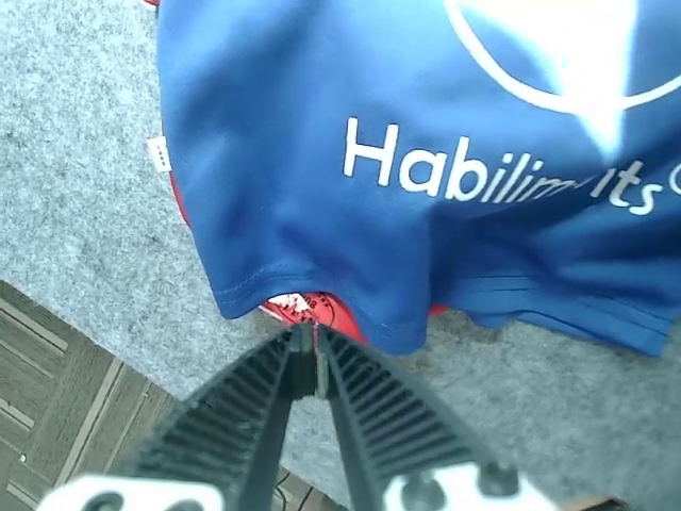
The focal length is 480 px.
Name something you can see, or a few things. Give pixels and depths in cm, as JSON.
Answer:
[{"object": "red shirt", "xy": [303, 311], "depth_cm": 23.4}]

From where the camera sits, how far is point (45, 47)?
0.267m

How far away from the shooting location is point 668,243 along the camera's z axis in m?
0.203

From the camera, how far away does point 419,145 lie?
148 millimetres

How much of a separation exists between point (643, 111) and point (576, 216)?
0.047 metres

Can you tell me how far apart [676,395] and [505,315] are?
0.089 m

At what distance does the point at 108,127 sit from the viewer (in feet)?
0.875

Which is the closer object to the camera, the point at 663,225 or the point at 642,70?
the point at 642,70

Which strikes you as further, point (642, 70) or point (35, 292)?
point (35, 292)

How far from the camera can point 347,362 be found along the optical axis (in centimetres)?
11.4

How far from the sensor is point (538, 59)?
14.7cm

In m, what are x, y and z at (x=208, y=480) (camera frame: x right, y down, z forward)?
(-0.021, 0.037, 0.079)

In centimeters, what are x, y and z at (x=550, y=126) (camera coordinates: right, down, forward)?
(6.7, -4.1, 15.2)

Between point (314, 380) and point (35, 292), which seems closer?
point (314, 380)

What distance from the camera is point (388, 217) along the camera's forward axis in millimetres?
158

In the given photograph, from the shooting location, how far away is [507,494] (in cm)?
7.2

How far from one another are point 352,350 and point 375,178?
0.063m

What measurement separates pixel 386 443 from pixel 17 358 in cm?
138.0
